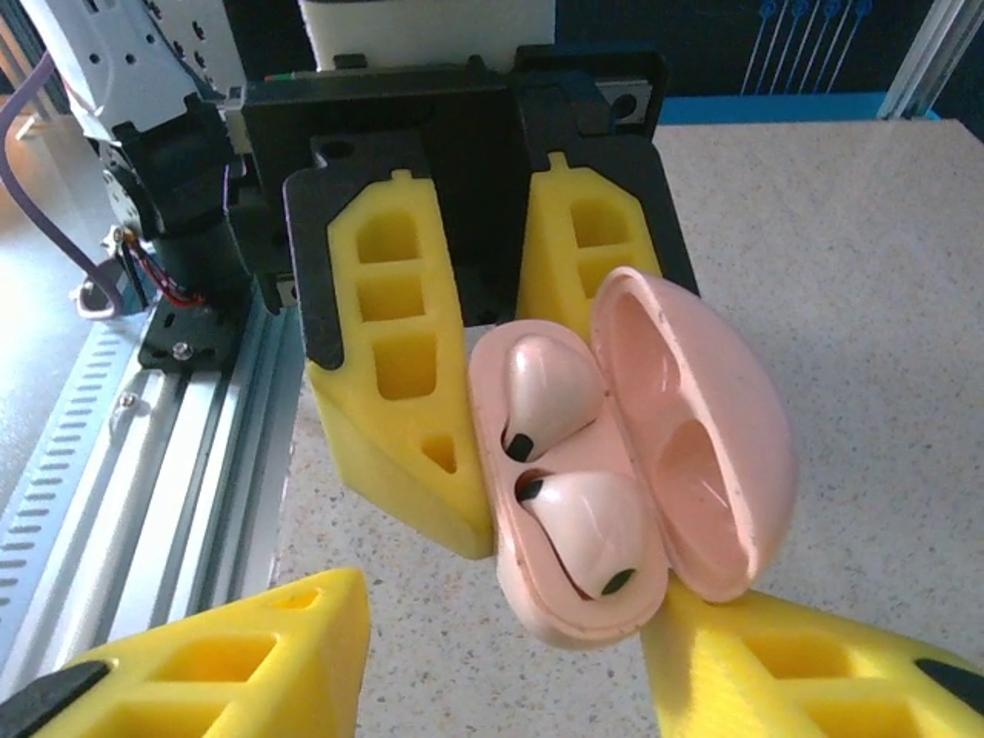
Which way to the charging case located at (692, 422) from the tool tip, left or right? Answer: Right.
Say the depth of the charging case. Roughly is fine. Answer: 3 in.
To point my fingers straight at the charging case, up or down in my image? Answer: Up.
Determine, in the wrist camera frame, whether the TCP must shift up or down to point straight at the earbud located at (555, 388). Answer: Up.
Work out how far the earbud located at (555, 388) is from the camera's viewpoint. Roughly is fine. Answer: 3 in.
